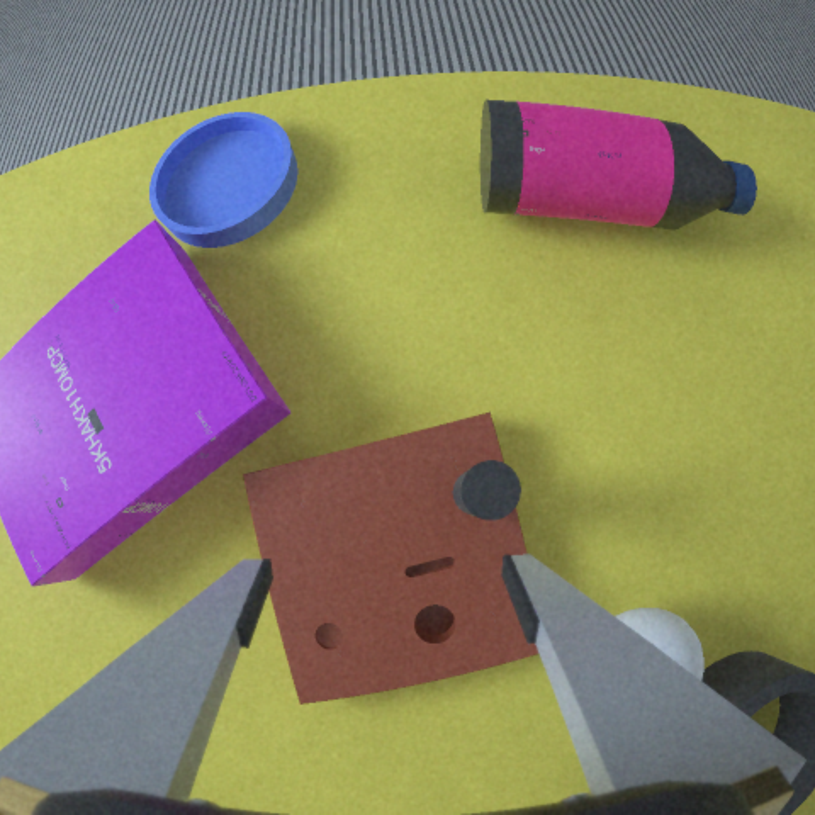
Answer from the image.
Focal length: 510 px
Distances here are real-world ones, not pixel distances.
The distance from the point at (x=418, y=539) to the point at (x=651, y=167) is 20.4cm.
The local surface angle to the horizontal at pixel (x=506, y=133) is 16 deg.
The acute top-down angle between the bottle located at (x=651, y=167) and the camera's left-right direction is 2 deg.
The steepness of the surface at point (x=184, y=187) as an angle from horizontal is 0 deg.
